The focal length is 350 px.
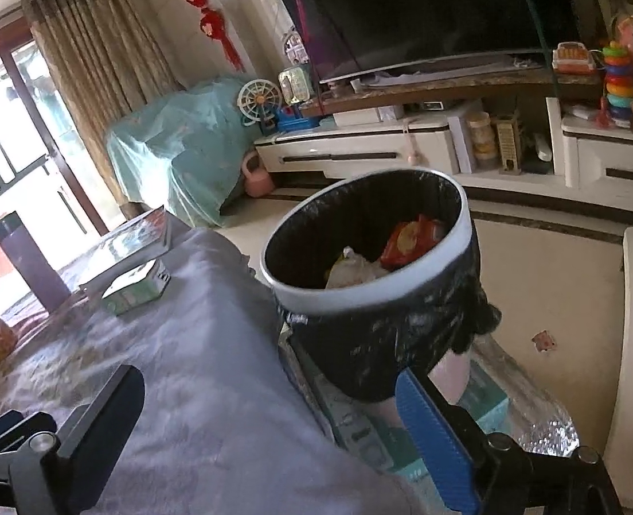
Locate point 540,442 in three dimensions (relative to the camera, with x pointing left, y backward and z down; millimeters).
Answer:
(-302, -344, 229)

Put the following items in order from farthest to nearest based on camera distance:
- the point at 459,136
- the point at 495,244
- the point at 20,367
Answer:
the point at 459,136
the point at 495,244
the point at 20,367

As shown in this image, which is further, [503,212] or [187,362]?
[503,212]

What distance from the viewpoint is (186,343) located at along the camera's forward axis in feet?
0.927

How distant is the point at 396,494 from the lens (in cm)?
21.1

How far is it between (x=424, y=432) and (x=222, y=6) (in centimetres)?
220.7

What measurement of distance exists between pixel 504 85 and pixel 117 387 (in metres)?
1.168

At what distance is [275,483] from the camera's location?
0.556 feet

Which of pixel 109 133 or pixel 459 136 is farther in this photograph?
pixel 109 133

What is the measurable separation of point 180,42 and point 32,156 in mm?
2037

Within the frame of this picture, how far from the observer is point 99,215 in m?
2.324

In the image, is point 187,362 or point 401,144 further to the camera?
point 401,144

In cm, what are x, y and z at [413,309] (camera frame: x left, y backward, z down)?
(-6.8, -23.9, 3.5)

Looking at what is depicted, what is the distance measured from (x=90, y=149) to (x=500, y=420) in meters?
2.646

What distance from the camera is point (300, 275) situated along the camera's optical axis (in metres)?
0.364

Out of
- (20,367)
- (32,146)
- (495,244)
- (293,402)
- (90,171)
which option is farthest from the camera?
(32,146)

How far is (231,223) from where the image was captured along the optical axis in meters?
1.816

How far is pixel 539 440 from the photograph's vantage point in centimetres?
34.8

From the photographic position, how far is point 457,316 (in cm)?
25.2

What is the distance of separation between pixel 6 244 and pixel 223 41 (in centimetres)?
186.7

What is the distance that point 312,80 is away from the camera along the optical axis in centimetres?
157.3

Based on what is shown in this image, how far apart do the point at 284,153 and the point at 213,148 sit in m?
0.383

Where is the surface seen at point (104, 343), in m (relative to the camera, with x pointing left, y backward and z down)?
(0.233, -0.335, 0.096)
